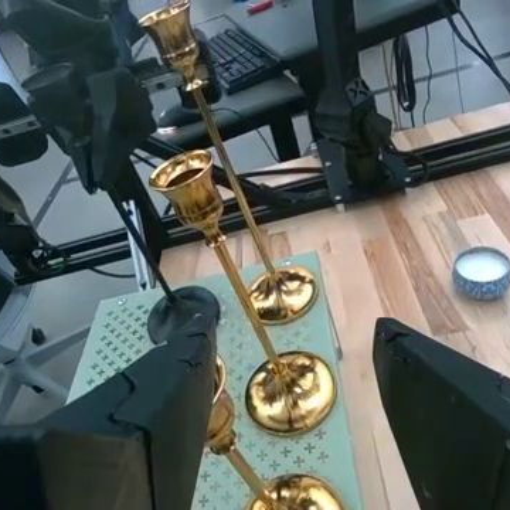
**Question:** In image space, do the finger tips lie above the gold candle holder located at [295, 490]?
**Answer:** yes

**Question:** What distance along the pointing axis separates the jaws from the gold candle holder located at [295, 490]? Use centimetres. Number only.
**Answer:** 10.8

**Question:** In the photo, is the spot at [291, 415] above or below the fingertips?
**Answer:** below

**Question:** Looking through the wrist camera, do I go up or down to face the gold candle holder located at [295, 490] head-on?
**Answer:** down

